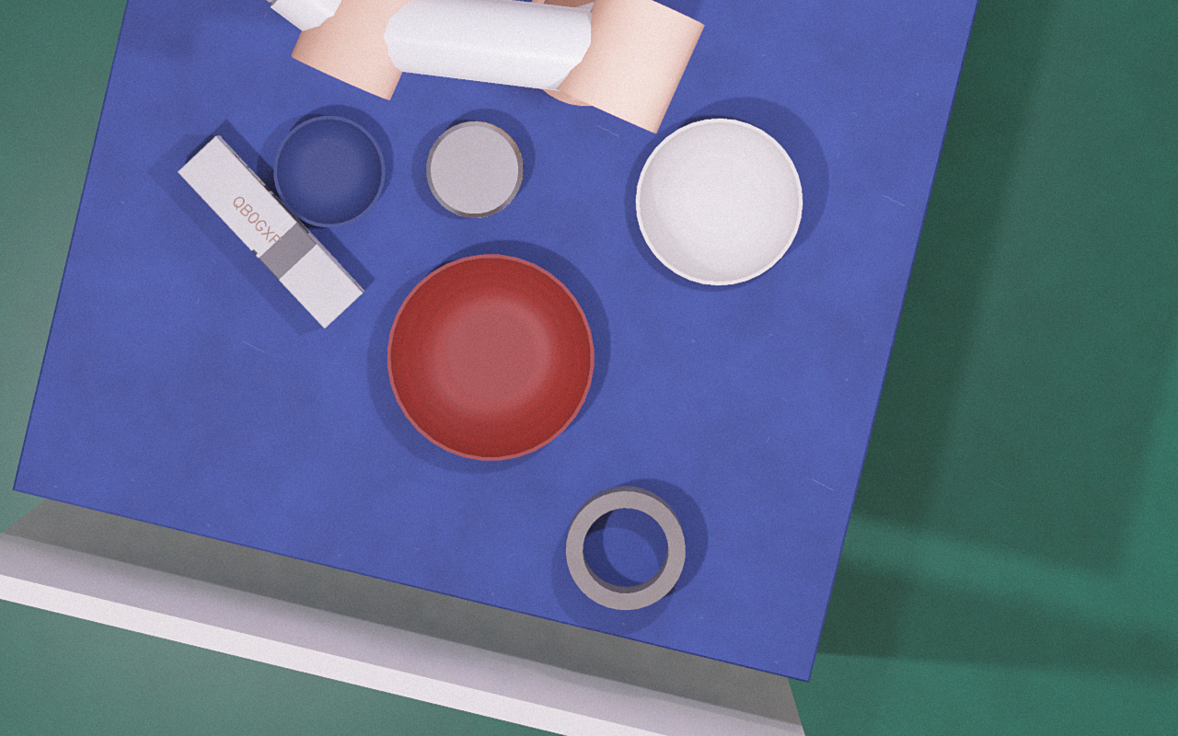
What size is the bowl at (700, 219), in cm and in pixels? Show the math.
Actual size ≈ 14.5 cm
Opposite edges: (660, 260), (777, 143)
Size in pixels = √((777 − 660)² + (260 − 143)²) = 165 px
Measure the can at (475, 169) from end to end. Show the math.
Actual size ≈ 8.5 cm
Opposite edges: (426, 169), (523, 169)
Size in pixels = 523 − 426 = 97 px
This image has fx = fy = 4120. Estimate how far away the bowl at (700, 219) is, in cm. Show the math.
Distance from the camera = focal length × actual size ÷ size in pixels = 4120 × 14.5 ÷ 165 = 362.1 cm
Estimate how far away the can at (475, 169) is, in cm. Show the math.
Distance from the camera = focal length × actual size ÷ size in pixels = 4120 × 8.5 ÷ 97 = 361.0 cm
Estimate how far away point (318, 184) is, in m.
3.66
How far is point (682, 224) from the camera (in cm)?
365.9
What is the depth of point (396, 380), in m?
3.64
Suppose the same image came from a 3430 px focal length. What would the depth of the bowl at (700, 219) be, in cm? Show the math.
Distance from the camera = focal length × actual size ÷ size in pixels = 3430 × 14.5 ÷ 165 = 301.4 cm
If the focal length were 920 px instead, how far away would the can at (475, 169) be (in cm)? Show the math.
Distance from the camera = focal length × actual size ÷ size in pixels = 920 × 8.5 ÷ 97 = 80.6 cm
